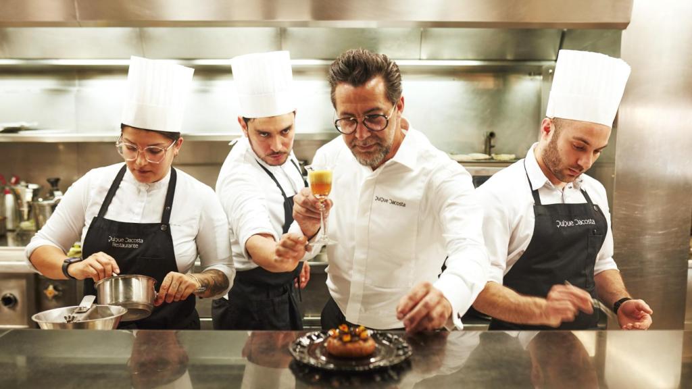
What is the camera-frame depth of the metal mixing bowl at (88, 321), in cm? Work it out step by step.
Edge pixels: (31, 317), (122, 317)
True span parallel to the image plane: about 28.0 cm
Span in pixels = 122 - 31 = 91 px
Focal length: about 560 px
Distance from the camera = focal length * true span / span in pixels = 560 * 28.0 / 91 = 172.3 cm
